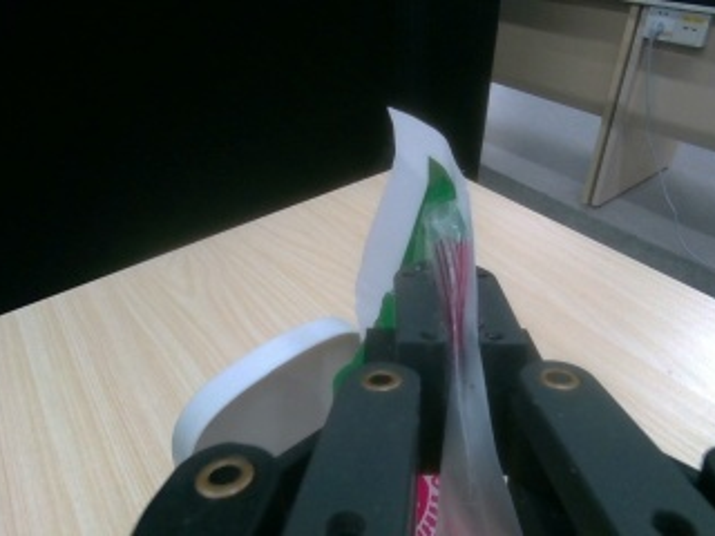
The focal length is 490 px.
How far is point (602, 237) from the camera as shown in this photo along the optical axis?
1.70 meters

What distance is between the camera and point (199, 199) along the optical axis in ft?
2.90

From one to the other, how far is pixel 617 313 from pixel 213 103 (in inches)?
27.42

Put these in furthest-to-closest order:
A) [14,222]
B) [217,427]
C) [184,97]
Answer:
[184,97]
[14,222]
[217,427]

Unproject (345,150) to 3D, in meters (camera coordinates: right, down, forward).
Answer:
(-0.024, -0.255, 1.060)

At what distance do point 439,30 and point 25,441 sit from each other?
1.13 meters

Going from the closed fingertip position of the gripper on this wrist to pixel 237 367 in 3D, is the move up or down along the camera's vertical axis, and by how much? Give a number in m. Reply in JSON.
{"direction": "down", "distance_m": 0.022}

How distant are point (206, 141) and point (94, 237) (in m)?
0.23

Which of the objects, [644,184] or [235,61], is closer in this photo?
[235,61]

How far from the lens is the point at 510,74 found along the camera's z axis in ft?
6.14

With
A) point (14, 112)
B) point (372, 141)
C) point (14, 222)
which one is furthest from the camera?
point (372, 141)

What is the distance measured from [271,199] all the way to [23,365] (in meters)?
0.63

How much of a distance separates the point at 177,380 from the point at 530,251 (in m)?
0.35

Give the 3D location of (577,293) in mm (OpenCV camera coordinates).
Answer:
(202, 24, 430)

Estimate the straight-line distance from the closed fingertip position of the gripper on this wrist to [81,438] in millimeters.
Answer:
325

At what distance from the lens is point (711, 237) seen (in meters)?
1.66

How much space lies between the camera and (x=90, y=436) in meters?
0.34

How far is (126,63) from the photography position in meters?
0.71

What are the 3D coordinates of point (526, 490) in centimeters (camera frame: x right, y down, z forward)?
(2.5, 3.3, 6.9)

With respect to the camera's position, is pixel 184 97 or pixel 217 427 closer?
pixel 217 427

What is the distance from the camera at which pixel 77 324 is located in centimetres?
43.1

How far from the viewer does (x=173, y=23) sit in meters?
0.73

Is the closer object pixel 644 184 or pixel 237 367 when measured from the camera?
pixel 237 367

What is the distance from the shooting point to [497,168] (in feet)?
7.07

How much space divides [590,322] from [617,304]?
40 mm

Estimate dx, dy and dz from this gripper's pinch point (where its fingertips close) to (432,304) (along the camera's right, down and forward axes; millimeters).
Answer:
(-3, 0, -21)

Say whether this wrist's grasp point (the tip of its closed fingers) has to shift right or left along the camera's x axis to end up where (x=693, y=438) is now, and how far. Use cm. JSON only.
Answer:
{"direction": "right", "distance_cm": 20.9}
